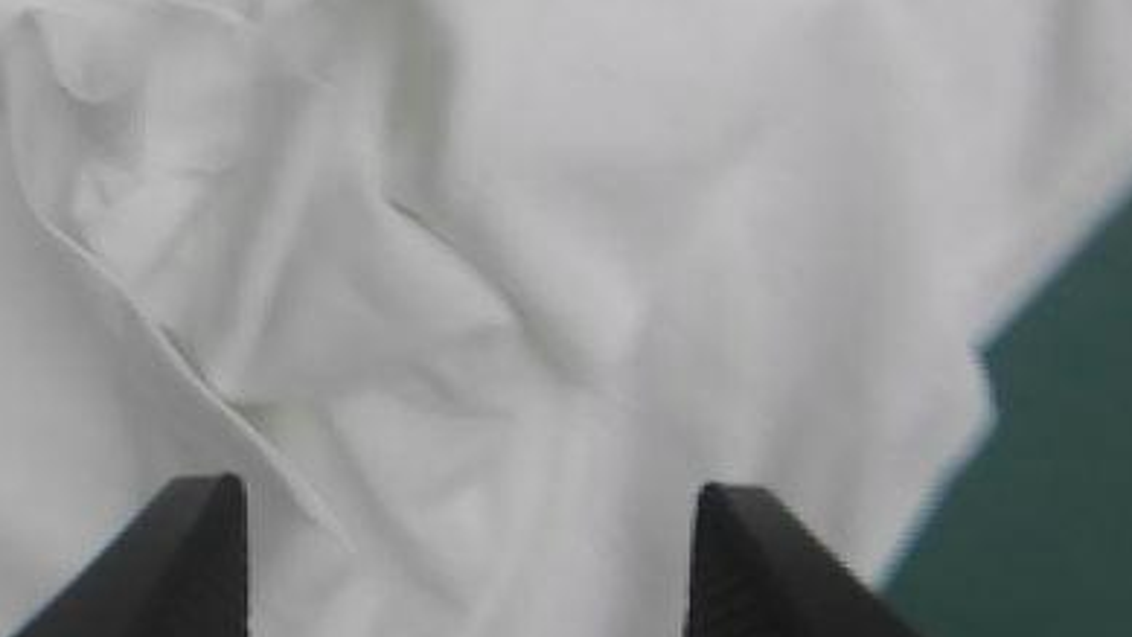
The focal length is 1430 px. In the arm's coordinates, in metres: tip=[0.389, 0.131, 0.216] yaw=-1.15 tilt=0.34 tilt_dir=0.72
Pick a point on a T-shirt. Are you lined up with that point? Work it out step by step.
T-shirt: at (341, 219)
Where the gripper would land: (531, 364)
Error right in the image ~ -0.033 m
Error up in the image ~ 0.025 m
Image right, in the arm's axes = (cos(yaw), sin(yaw)) = (cos(-1.15), sin(-1.15)) = (0.408, -0.913)
Image up, in the arm's axes = (-sin(yaw), cos(yaw)) = (0.913, 0.408)
Move = error right * image right + error up * image up = -0.033 * (0.408, -0.913) + 0.025 * (0.913, 0.408) = (0.009, 0.040) m
Target = tip + move = (0.389, 0.131) + (0.009, 0.040) = (0.398, 0.171) m
Distance to move = sqrt(0.009**2 + 0.040**2) = 0.041 m
Lined up (within 0.02 m)? 0.041 >= 0.02, so no
